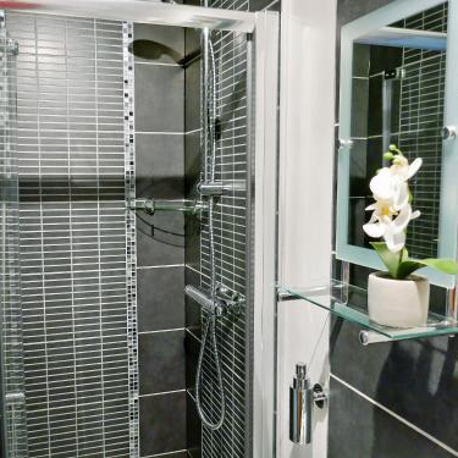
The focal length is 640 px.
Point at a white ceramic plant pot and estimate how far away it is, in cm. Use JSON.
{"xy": [398, 301], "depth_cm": 96.6}
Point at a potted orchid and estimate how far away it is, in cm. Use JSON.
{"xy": [391, 226], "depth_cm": 97.7}
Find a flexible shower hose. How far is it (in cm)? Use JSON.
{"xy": [213, 316], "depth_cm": 174.1}
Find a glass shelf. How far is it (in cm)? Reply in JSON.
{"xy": [358, 310], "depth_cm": 107.1}
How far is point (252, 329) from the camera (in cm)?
146.7
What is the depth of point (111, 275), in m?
1.99
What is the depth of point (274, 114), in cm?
139.1
